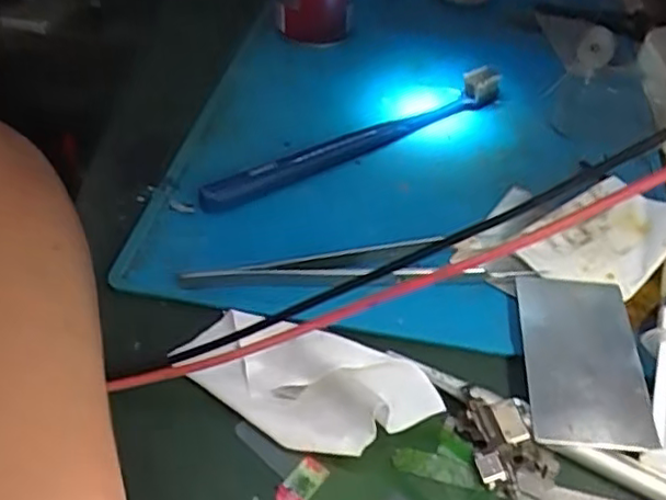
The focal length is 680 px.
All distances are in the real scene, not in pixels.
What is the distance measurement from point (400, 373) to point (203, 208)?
0.403ft

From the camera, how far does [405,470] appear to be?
23.7 cm

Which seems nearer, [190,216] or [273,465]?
[273,465]

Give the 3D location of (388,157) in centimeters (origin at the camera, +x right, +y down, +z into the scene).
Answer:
(2.8, -4.7, 34.7)

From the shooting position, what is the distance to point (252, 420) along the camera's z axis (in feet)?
0.811

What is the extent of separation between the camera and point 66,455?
0.588ft

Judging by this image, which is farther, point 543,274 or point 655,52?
point 655,52

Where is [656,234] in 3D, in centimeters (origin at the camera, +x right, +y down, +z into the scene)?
(14.2, -0.7, 29.2)

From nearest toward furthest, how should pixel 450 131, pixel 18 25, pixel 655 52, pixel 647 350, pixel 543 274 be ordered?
1. pixel 647 350
2. pixel 543 274
3. pixel 450 131
4. pixel 655 52
5. pixel 18 25

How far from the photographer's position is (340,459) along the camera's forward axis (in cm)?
23.7

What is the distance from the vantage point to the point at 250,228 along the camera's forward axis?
0.312m

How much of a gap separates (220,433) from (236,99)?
6.38 inches

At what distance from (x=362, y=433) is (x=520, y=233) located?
12.5 centimetres

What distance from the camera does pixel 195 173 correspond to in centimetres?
32.9

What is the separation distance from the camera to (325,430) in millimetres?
238

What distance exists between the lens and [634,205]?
1.007 ft

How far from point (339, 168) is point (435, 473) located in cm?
16.1

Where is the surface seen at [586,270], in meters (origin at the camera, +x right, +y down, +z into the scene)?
(0.110, 0.009, 0.291)

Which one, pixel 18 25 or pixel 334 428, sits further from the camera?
pixel 18 25

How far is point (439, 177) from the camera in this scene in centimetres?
35.0

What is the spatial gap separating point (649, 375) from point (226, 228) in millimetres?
187

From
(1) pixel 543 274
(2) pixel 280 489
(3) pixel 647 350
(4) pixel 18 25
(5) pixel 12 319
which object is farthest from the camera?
(4) pixel 18 25

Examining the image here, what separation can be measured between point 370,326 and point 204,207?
9.9 cm
